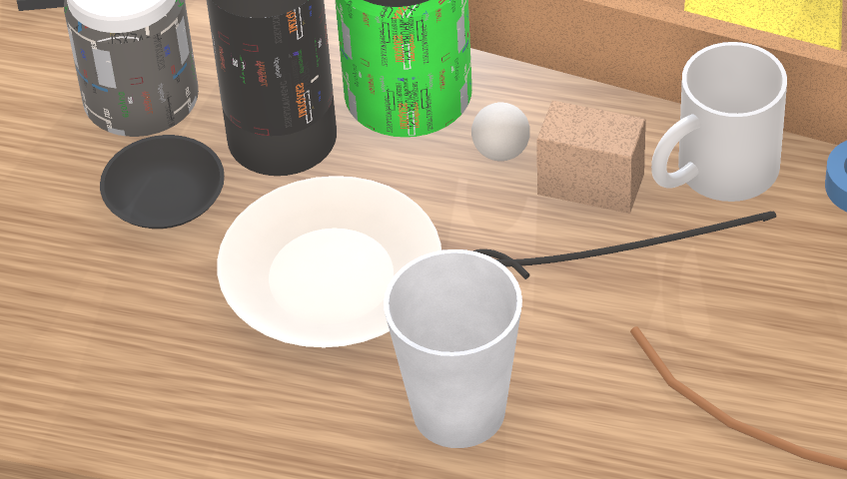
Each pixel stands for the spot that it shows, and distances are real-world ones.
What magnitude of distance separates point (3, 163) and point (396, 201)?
0.916 feet

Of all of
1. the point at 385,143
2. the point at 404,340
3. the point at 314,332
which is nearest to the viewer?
the point at 404,340

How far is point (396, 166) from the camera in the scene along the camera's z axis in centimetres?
181.7

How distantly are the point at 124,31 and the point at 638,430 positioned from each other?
433 mm

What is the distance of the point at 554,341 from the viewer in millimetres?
1710

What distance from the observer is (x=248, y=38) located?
67.62 inches

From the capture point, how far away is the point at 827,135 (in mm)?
1808

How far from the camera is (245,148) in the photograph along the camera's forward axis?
5.921ft

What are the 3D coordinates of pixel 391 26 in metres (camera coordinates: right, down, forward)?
(-0.021, -0.140, 1.746)

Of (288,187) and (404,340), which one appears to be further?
(288,187)

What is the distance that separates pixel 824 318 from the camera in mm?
1713

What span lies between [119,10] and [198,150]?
0.115 metres

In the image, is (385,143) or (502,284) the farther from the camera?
(385,143)

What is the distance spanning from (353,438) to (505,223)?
202mm

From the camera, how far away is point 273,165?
5.930ft

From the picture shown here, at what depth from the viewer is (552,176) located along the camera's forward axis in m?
1.774

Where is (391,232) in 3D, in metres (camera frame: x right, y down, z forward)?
(-0.021, -0.005, 1.766)

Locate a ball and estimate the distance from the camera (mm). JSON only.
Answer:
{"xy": [500, 132], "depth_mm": 1786}
